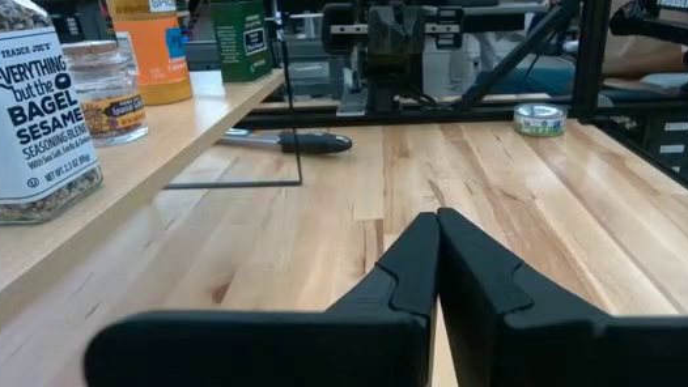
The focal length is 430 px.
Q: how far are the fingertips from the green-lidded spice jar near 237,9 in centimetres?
35.7

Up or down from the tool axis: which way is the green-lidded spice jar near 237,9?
up

